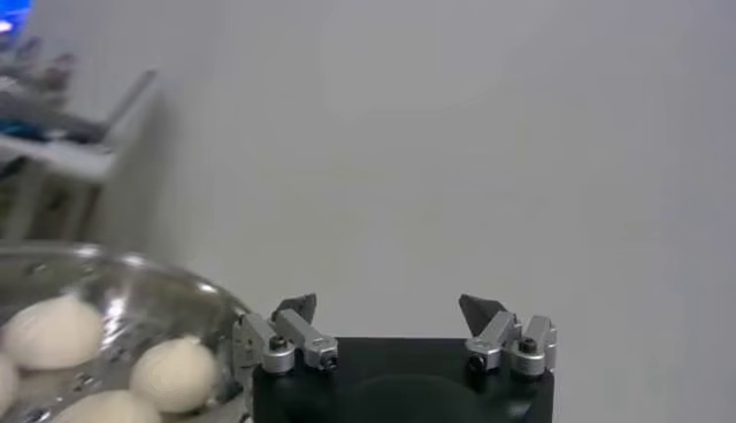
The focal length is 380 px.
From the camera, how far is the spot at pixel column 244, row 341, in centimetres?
Its depth is about 16.9 centimetres.

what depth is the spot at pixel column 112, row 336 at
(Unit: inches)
Close to 16.0 inches.

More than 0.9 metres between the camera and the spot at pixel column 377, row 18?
No

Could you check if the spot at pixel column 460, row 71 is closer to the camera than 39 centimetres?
No

